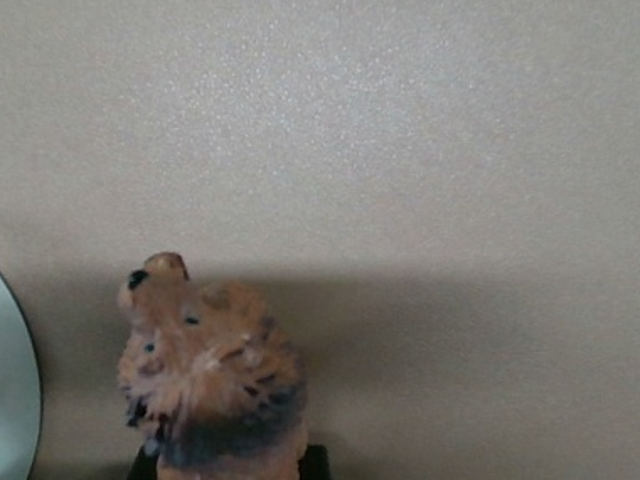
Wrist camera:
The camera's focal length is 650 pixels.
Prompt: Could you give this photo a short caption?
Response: Furry-looking animal figure by a plain wall

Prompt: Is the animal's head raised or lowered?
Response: Its head is raised, with the nose pointing upward.

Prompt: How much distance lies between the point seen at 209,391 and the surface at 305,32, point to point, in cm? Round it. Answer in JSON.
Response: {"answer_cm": 10}

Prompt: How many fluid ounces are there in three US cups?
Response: Three US cups equal 24 US fluid ounces.

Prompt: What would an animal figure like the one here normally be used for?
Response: Decoration

